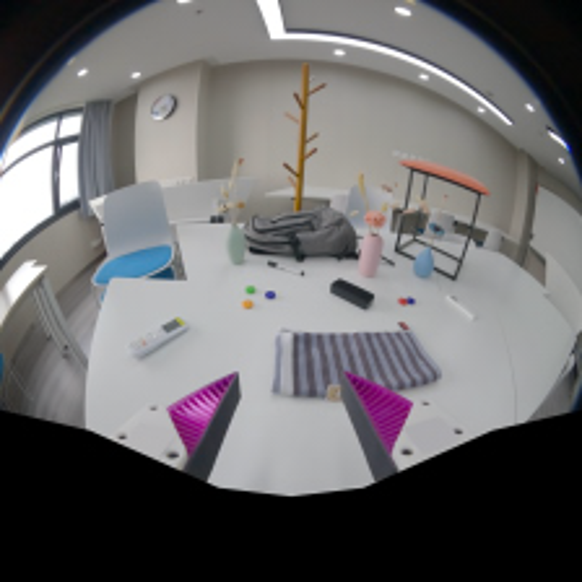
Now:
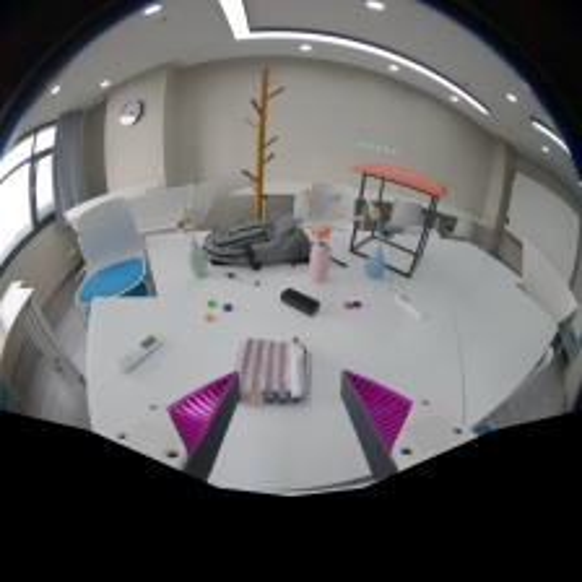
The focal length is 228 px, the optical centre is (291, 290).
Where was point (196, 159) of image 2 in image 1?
[229, 159]
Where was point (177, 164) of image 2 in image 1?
[210, 163]
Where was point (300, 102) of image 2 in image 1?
[335, 107]
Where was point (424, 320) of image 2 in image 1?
[475, 321]
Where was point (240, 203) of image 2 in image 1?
[274, 204]
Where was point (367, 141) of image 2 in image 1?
[401, 150]
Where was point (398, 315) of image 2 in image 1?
[451, 315]
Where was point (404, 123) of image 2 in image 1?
[435, 133]
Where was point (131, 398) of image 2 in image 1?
[141, 389]
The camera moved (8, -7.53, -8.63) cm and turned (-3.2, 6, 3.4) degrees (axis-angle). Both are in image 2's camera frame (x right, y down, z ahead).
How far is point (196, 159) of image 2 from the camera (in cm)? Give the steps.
Match in image 1: (229, 159)
Lens distortion: too large to triangulate
Estimated depth ≈ 232.0 cm
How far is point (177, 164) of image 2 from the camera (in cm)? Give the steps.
Match in image 1: (210, 163)
Lens distortion: too large to triangulate
Estimated depth ≈ 230.7 cm
